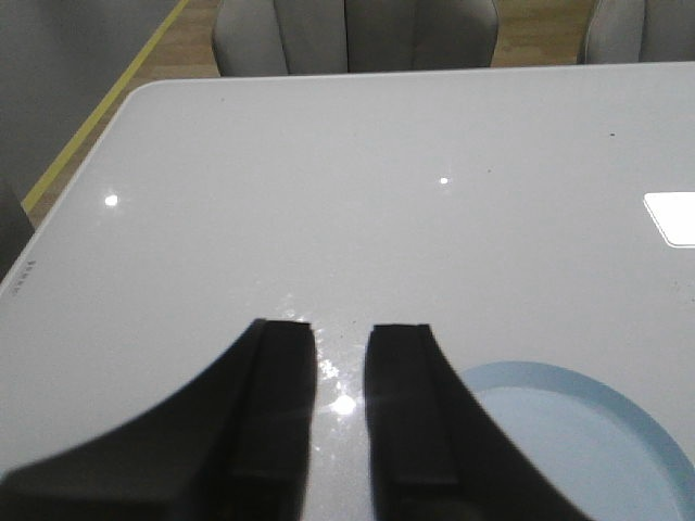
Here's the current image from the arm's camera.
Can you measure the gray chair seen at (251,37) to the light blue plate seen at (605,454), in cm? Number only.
81.9
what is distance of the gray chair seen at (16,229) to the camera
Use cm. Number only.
67.8
